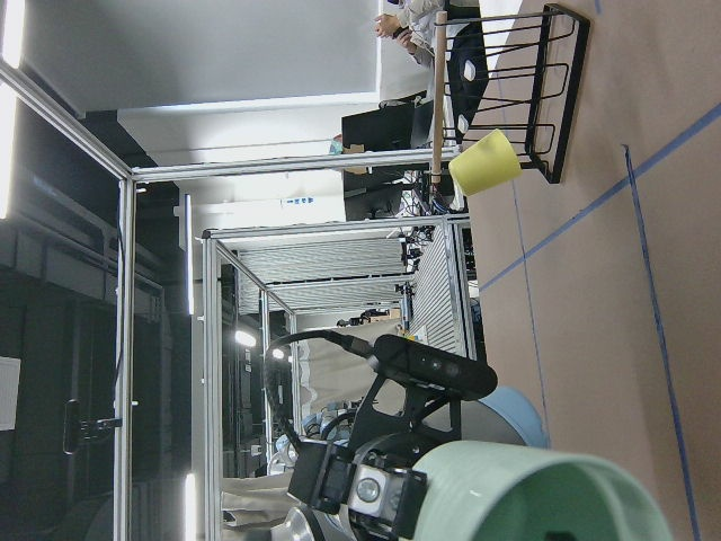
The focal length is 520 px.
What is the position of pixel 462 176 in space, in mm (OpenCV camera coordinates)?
(143, -131, 739)

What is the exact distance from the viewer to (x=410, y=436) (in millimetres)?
326

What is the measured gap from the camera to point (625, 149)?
582 mm

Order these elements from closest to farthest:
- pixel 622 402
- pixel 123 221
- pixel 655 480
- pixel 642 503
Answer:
pixel 642 503, pixel 655 480, pixel 622 402, pixel 123 221

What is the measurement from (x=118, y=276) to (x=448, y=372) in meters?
1.219

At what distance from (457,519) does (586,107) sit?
24.21 inches

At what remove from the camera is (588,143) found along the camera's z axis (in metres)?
0.668

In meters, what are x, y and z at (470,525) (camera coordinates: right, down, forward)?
(0.039, 0.092, 0.186)

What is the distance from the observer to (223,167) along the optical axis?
1.424 metres

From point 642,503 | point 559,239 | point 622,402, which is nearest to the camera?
point 642,503

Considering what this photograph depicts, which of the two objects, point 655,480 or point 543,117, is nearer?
point 655,480

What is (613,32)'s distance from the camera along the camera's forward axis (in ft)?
1.925

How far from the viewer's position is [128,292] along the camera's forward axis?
1.342m

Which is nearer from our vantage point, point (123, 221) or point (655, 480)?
point (655, 480)

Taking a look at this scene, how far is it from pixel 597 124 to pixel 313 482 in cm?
57.1

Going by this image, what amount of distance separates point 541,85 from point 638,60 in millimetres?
274

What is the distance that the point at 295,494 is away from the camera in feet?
0.854

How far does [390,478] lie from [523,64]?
0.835 m

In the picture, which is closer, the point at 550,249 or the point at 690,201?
the point at 690,201

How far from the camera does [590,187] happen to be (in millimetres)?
675

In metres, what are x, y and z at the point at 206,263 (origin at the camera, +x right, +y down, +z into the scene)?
(-0.617, -0.022, 2.072)

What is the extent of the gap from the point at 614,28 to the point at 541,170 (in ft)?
0.873

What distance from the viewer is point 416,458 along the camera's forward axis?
0.316 meters
